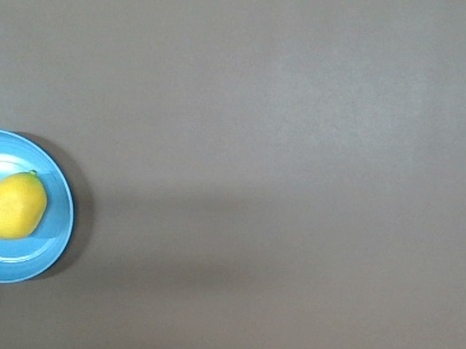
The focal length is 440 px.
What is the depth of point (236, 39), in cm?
55.3
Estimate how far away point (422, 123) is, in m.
0.575
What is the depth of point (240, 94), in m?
0.566
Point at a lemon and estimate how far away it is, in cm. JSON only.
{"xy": [15, 205], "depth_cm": 52.5}
